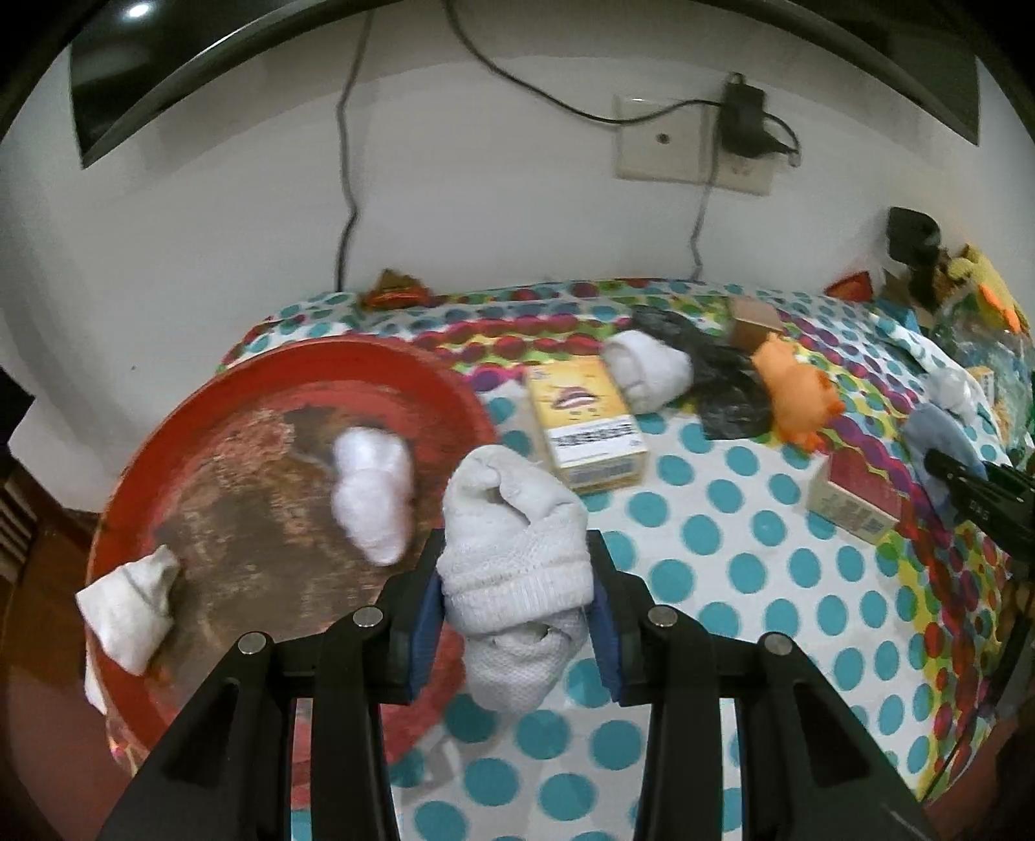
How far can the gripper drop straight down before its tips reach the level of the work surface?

roughly 7.0 cm

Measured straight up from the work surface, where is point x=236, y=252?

roughly 10.1 cm

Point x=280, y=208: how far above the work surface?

roughly 13.3 cm

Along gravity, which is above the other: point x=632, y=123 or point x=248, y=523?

point x=632, y=123

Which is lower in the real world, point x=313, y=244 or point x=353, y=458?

point x=353, y=458

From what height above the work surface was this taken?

roughly 19.1 cm

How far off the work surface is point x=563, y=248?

roughly 3.7 cm

